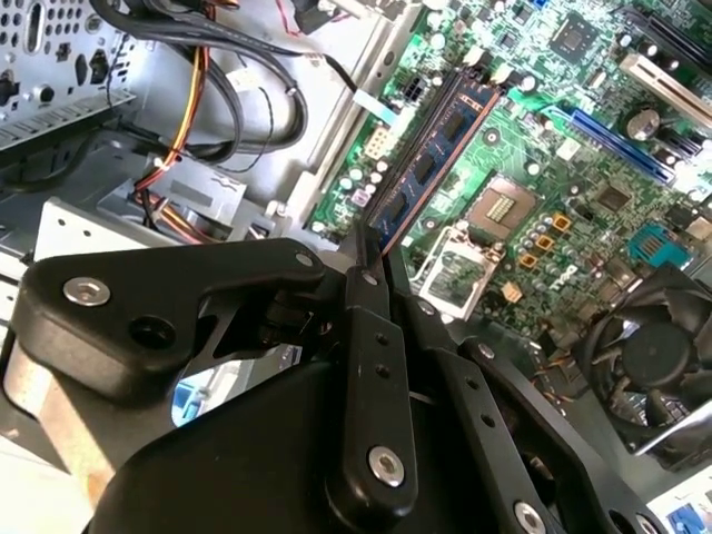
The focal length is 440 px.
If the image were rotated a full 360 degrees, which side would the green motherboard at pixel (x=552, y=214) be on, right or left? Return JSON.
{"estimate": "right"}
To slide the small square chip at pixel (x=574, y=38) toward the centre of the photo, which side of it should I push, right or left? Return JSON.
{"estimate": "right"}
